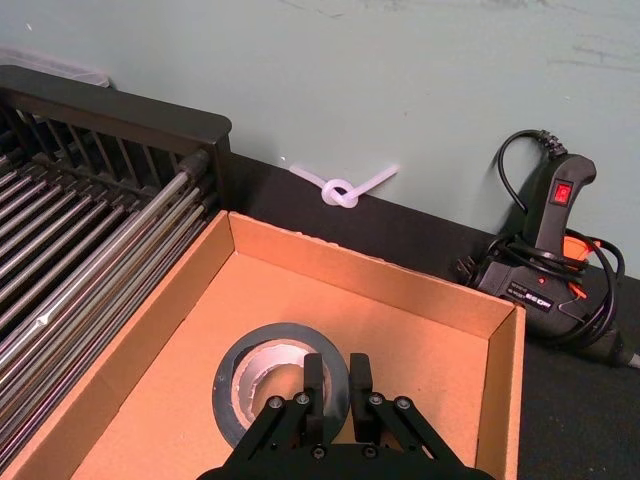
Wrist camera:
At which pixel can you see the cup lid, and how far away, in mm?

I can't spot any cup lid.

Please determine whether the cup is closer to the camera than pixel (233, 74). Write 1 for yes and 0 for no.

I don't see the cup anywhere in the frame.

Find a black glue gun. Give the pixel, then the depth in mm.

(545, 261), 234 mm

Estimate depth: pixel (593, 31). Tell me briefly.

Looks like 204 mm.

